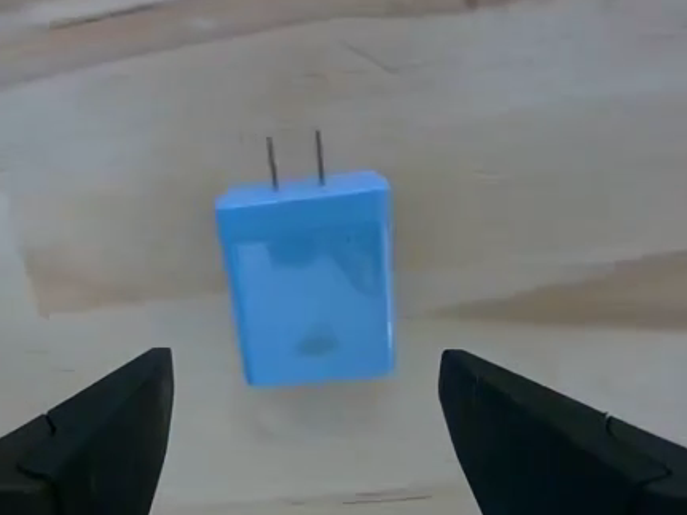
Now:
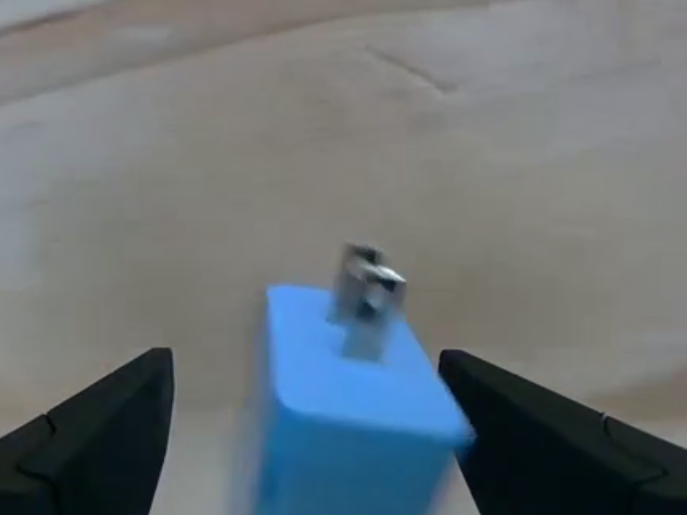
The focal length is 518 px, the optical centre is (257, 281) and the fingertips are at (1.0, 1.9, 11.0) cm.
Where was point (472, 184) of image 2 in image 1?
[409, 137]
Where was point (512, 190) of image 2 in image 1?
[437, 143]
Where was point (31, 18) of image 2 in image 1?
[125, 8]
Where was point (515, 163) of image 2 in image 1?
[439, 125]
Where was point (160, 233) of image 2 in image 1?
[201, 160]
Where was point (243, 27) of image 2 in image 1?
[264, 22]
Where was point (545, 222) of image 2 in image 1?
[461, 168]
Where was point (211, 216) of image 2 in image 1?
[235, 149]
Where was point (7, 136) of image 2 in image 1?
[103, 86]
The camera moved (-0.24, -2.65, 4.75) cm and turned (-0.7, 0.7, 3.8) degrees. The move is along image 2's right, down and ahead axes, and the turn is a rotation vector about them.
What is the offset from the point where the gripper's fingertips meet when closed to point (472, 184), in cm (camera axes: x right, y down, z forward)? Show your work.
Same point in image 1: (409, 137)
Lens distortion: small
Corrected for the turn = (409, 137) rotated by (0.7, -0.7, -3.8) degrees = (393, 121)
Parallax in x = 393 - 472 = -79 px
Pixels from centre = 393 - 257 = 136 px
Depth = (focal length * move right - pixels from centre * move ahead) / parallax = (518 * (-0.24) - 136 * 4.75) / (-79) = (-124.32 - 646) / (-79) = -770.32 / (-79) = 9.8 cm
Right of the camera = (x - centre x) * depth / focal length = (472 - 257) * 9.8 / 518 = 4.1 cm
Down from the camera = (y - centre y) * depth / focal length = (184 - 281) * 9.8 / 518 = -1.8 cm
From the fingertips = (right, down, depth) - fingertips = (4.1, -1.8, 9.8) - (1.0, 1.9, 11.0) = (3.1, -3.7, -1.2) cm
Between the fingers? no
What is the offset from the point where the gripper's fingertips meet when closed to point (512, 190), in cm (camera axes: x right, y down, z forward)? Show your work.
Same point in image 1: (437, 143)
Lens distortion: small
Corrected for the turn = (437, 143) rotated by (0.7, -0.7, -3.8) degrees = (421, 125)
Parallax in x = 421 - 512 = -91 px
Pixels from centre = 421 - 257 = 164 px
Depth = (focal length * move right - pixels from centre * move ahead) / parallax = (518 * (-0.24) - 164 * 4.75) / (-91) = (-124.32 - 779) / (-91) = -903.32 / (-91) = 9.9 cm
Right of the camera = (x - centre x) * depth / focal length = (512 - 257) * 9.9 / 518 = 4.9 cm
Down from the camera = (y - centre y) * depth / focal length = (190 - 281) * 9.9 / 518 = -1.7 cm
From the fingertips = (right, down, depth) - fingertips = (4.9, -1.7, 9.9) - (1.0, 1.9, 11.0) = (3.9, -3.6, -1.1) cm
Between the fingers? no
